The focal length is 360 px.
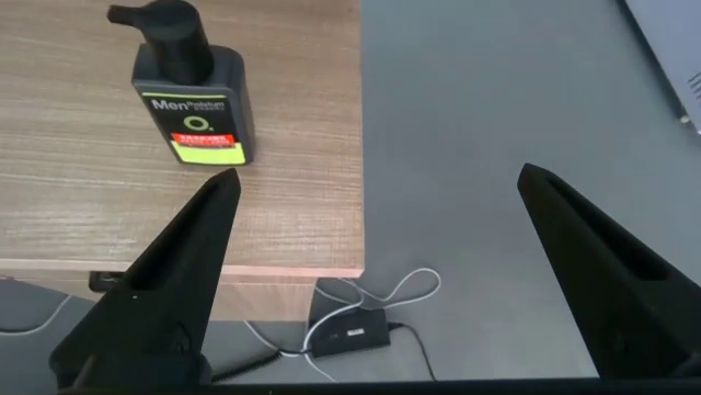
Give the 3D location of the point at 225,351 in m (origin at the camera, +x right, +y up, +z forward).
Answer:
(-0.285, -0.364, 0.827)

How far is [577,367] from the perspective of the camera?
0.865 m

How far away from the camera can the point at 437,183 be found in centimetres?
100.7

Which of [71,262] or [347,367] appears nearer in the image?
[71,262]

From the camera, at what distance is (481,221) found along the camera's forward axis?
0.975 metres

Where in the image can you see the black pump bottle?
(192,93)

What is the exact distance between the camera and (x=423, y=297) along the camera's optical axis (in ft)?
2.934

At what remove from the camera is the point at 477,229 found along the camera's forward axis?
3.164ft

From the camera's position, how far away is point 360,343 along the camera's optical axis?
2.687 ft

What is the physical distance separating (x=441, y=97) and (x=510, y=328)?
2.290ft

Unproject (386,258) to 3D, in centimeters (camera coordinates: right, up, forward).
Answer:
(10.1, -16.1, 92.1)

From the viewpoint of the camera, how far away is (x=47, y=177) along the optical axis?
0.256 metres

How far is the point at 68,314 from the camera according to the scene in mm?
840

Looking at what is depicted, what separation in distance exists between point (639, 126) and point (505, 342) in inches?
34.07

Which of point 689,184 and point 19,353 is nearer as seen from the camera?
point 19,353

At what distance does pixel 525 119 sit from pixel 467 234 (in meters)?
0.447

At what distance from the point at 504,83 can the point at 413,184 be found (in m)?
0.496
